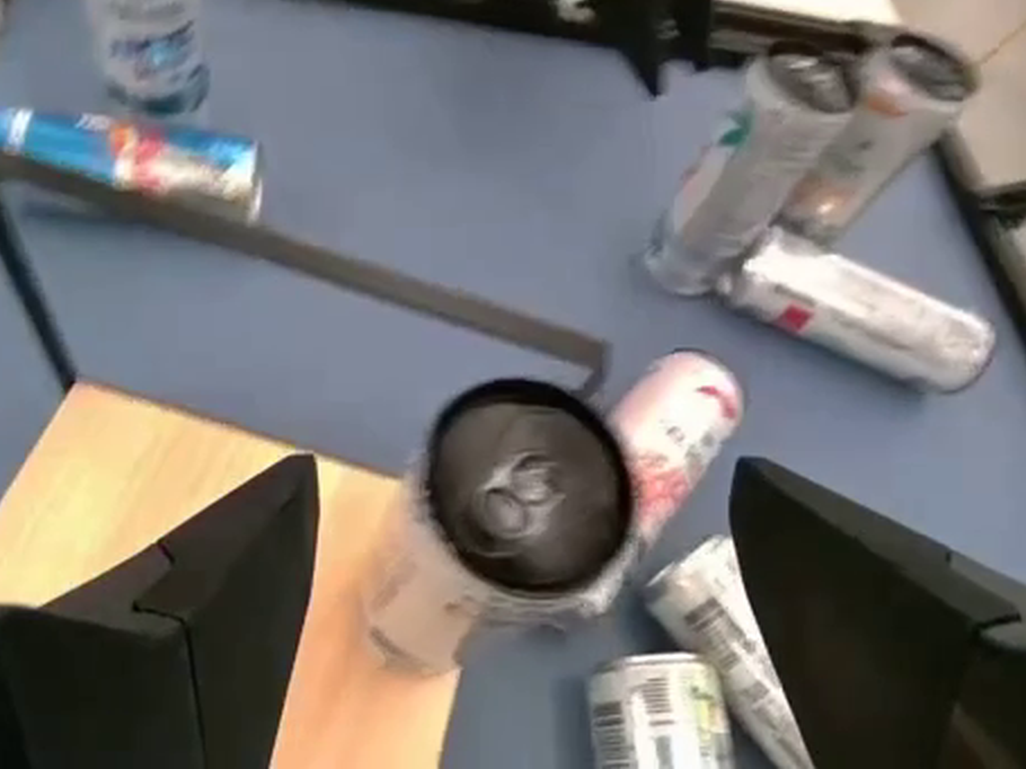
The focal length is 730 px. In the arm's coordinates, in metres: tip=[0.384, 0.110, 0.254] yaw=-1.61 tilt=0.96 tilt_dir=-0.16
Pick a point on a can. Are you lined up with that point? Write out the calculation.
Can: pixel (513, 499)
Going straight down, the gripper lands at: (402, 706)
Gap right in the picture ≈ 0.009 m
Gap up in the picture ≈ 0.021 m
Picture right, in the arm's axes = (cos(yaw), sin(yaw)) = (cos(-1.61), sin(-1.61)) = (-0.039, -0.999)
Picture up, in the arm's axes = (-sin(yaw), cos(yaw)) = (0.999, -0.039)
Move = gap right × picture right + gap up × picture up = 0.009 × (-0.039, -0.999) + 0.021 × (0.999, -0.039) = (0.021, -0.010) m
Goal = tip + move = (0.384, 0.110) + (0.021, -0.010) = (0.405, 0.100) m
Length of the move = √(0.021² + (-0.010)²) = 0.023 m
Lined up (within 0.02 m)? 0.023 ≥ 0.02, so no
